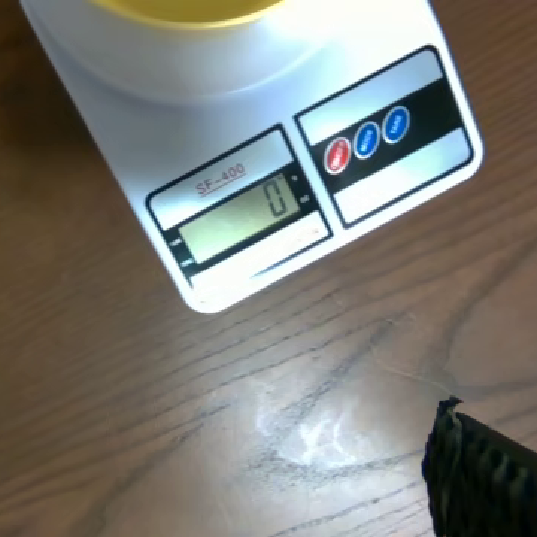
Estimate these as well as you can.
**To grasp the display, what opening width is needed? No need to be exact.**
2 cm

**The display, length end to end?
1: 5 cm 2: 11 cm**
1

